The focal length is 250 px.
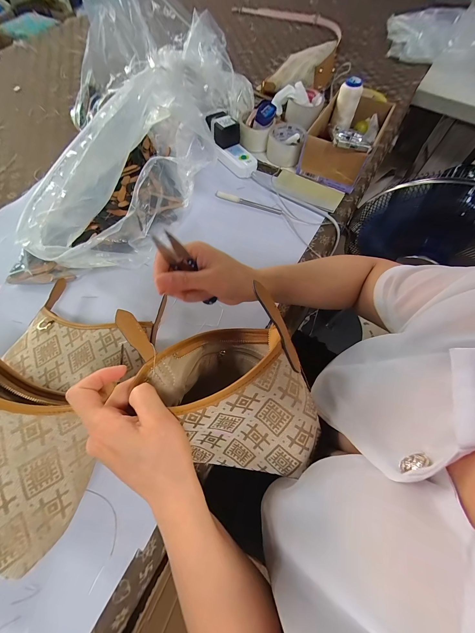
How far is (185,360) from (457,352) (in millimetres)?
252

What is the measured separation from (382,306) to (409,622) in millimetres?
281

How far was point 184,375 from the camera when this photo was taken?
0.282 metres

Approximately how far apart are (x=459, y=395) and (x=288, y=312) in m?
0.285

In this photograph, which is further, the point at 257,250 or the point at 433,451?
the point at 257,250

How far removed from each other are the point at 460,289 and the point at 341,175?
40.1 centimetres

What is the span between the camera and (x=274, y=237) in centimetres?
51.6

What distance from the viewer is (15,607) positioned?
0.273 metres

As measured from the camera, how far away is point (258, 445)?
10.08 inches

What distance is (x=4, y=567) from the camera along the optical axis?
0.668 feet

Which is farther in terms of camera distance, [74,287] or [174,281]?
[74,287]

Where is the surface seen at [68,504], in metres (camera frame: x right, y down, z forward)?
(-0.164, 0.183, 0.239)

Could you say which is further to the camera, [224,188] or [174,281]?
[224,188]

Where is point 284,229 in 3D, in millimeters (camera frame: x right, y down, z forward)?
(99, -182, 512)

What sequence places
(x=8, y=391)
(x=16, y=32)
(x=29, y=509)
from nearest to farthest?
(x=29, y=509) → (x=8, y=391) → (x=16, y=32)

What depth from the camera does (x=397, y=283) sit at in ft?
1.019

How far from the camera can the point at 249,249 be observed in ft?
1.738

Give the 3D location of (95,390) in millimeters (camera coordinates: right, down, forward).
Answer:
(-120, 63, 208)

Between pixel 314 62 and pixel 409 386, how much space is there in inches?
33.25

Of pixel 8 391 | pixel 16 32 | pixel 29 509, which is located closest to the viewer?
pixel 29 509

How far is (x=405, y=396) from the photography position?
0.717ft

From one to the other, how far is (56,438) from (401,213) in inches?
26.56

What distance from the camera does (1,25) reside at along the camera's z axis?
139.9cm
